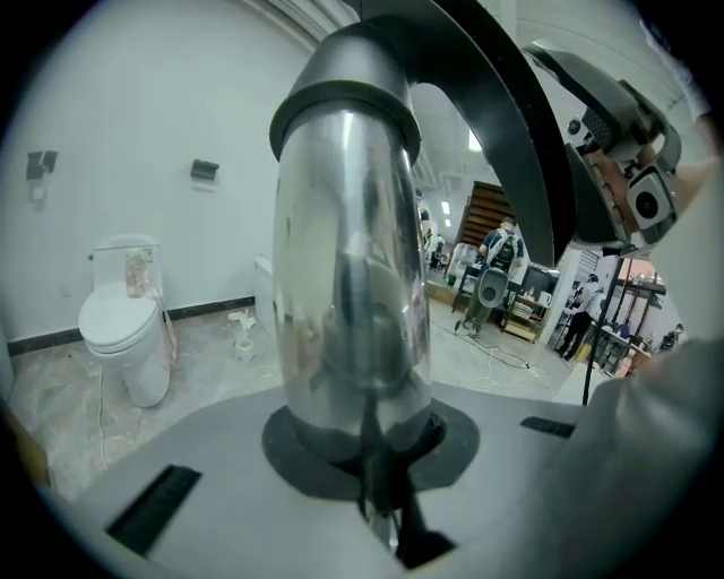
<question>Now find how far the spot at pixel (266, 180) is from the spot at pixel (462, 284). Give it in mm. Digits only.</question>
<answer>3142</answer>
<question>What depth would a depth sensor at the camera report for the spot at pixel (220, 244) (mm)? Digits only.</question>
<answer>1019</answer>
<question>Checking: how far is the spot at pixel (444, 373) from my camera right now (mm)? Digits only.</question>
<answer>1186</answer>
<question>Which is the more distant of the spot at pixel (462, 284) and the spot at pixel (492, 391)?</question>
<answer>spot at pixel (462, 284)</answer>
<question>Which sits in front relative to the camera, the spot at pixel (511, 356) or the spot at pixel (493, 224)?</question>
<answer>spot at pixel (511, 356)</answer>
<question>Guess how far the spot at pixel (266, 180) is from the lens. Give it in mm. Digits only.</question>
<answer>1121</answer>
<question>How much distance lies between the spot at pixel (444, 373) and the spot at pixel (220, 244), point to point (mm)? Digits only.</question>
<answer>1965</answer>
